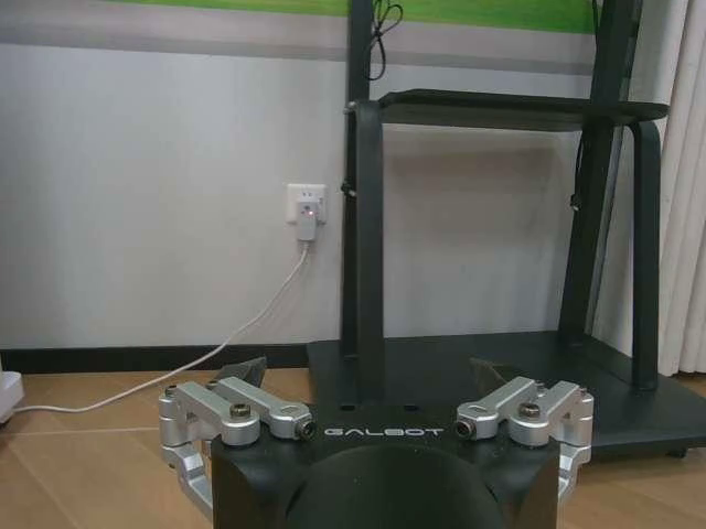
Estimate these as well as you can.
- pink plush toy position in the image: not in frame
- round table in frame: 0
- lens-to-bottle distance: not in frame
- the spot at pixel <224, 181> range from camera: 0.945 metres
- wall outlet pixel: <296, 196>
